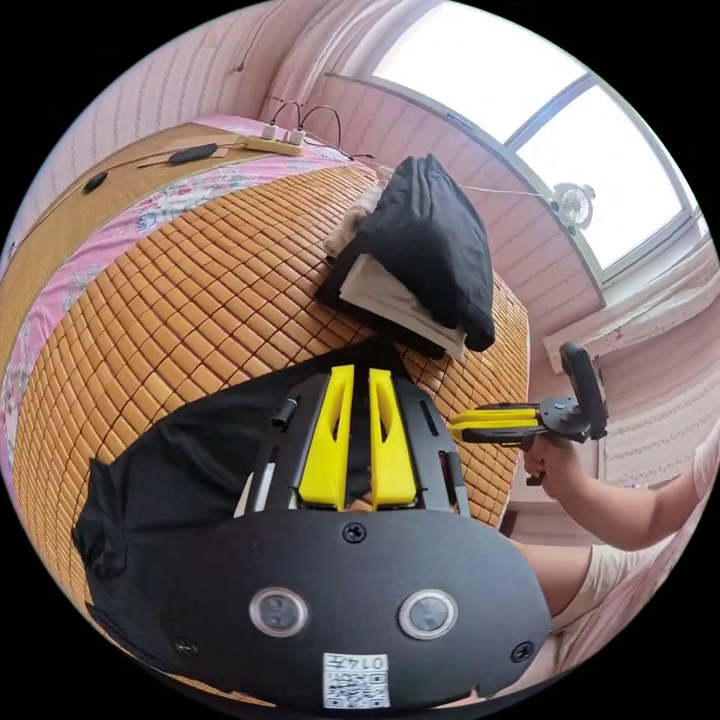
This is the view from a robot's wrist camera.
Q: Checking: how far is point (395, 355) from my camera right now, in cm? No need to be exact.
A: That's 31 cm.
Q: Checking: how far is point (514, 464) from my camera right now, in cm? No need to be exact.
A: That's 35 cm.
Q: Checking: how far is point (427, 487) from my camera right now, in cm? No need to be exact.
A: That's 6 cm.
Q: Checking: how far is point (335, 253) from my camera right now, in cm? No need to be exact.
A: That's 27 cm.
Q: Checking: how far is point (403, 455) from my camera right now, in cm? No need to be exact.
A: That's 7 cm.
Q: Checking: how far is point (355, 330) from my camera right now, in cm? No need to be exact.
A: That's 29 cm.
